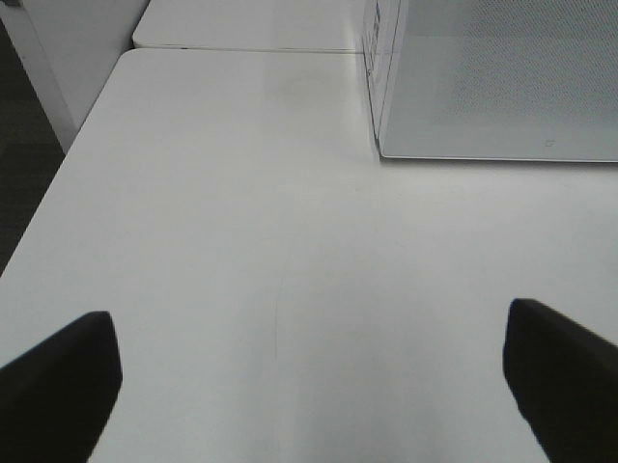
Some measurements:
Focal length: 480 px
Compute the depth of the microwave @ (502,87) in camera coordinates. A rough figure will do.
18 inches.
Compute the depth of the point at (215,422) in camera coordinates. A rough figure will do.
14 inches.
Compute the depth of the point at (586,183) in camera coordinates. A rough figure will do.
21 inches.
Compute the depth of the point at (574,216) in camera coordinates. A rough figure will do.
19 inches.
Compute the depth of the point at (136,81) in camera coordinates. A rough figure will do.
26 inches.
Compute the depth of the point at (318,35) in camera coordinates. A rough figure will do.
29 inches.
